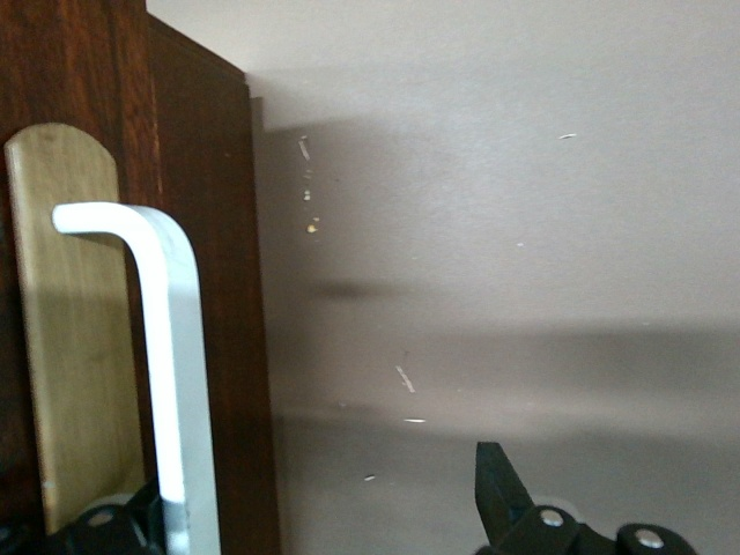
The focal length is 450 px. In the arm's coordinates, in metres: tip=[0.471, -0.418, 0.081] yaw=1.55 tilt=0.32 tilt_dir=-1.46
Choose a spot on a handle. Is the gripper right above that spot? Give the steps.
Handle: at (175, 383)
Spot straight below the gripper: (406, 373)
Offset right in the image ≈ -0.024 m
Offset up in the image ≈ 0.044 m, ignoring height (the point only appears below the landing spot because of the viewpoint)
Image right, in the arm's axes = (cos(yaw), sin(yaw)) = (cos(1.55), sin(1.55)) = (0.021, 1.000)
Image up, in the arm's axes = (-sin(yaw), cos(yaw)) = (-1.000, 0.021)
Move = offset right * image right + offset up * image up = -0.024 * (0.021, 1.000) + 0.044 * (-1.000, 0.021) = (-0.045, -0.023) m
New position = tip + move = (0.471, -0.418) + (-0.045, -0.023) = (0.426, -0.441) m
Distance to move = sqrt((-0.045)^2 + (-0.023)^2) = 0.051 m
Lined up (within 0.02 m)? 0.051 >= 0.02, so no
